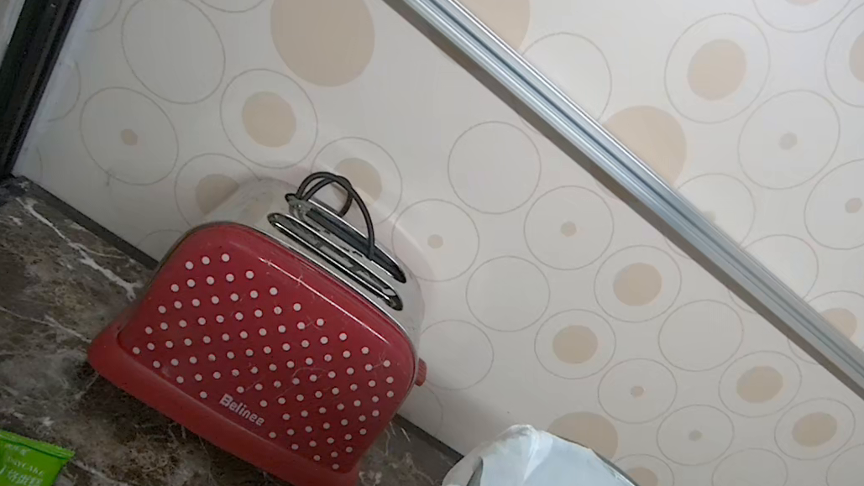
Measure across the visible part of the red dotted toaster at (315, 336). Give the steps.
Actual size: about 24.1 cm
Edges: (174, 246), (406, 395)
Size in the image = sqrt((406 - 174)^2 + (395 - 246)^2) = 276 px
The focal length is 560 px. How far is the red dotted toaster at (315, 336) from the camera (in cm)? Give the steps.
Depth = focal length * actual size / size in the image = 560 * 24.1 / 276 = 48.9 cm
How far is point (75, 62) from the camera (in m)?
0.587
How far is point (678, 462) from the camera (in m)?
0.803
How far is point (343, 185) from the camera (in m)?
0.614
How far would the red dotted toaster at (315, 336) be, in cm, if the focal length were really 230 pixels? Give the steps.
Depth = focal length * actual size / size in the image = 230 * 24.1 / 276 = 20.1 cm
